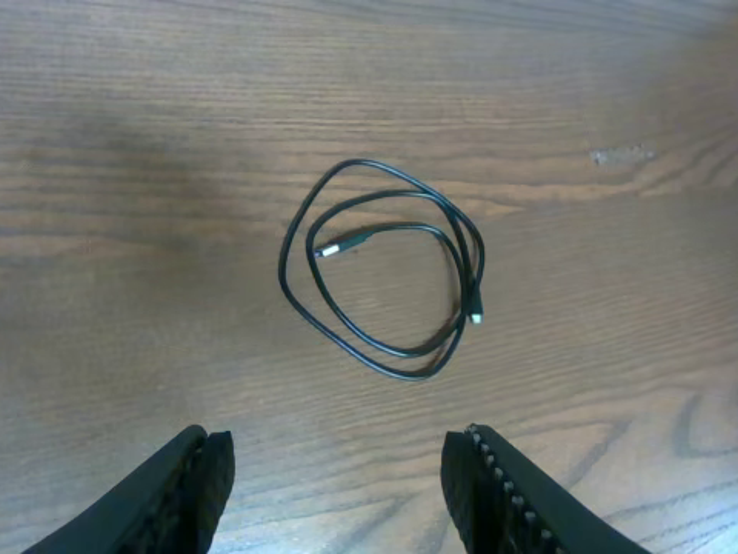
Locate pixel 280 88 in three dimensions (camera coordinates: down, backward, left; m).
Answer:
(-0.143, -0.375, 0.067)

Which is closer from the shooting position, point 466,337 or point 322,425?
point 322,425

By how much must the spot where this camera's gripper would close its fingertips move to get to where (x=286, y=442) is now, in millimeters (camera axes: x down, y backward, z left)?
(65, -200, 43)

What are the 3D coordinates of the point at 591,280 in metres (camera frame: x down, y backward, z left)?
(0.003, -0.426, -0.184)

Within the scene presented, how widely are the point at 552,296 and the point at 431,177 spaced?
0.135 metres

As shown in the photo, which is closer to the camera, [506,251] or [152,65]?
[152,65]

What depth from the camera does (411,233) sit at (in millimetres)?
375

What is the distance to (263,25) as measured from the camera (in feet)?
1.275

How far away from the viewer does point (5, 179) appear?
0.928ft

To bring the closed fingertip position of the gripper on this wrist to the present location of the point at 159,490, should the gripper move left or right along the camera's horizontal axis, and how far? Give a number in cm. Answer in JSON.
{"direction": "left", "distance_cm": 2.3}

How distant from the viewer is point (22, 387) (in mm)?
254

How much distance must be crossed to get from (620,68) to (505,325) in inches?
13.52

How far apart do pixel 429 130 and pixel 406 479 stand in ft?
0.882

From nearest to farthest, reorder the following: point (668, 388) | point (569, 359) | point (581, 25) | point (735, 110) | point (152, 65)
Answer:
1. point (152, 65)
2. point (569, 359)
3. point (668, 388)
4. point (581, 25)
5. point (735, 110)

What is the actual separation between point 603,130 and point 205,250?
1.307ft

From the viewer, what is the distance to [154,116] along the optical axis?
330 mm

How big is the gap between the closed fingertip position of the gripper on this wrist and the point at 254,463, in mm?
213

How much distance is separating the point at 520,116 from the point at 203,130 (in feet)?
0.924

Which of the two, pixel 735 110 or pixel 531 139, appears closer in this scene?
pixel 531 139

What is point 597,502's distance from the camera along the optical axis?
1.182 ft

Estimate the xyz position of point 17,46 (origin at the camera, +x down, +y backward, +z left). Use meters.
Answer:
(-0.150, -0.310, 0.229)

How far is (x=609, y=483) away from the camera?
1.211ft

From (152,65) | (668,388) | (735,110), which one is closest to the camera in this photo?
(152,65)

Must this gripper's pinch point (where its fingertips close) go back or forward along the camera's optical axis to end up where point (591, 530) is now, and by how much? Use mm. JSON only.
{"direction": "back", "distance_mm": 34}

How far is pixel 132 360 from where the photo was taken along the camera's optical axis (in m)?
0.278

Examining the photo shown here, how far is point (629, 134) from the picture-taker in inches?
19.99

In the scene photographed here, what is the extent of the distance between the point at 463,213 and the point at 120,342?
0.263 metres
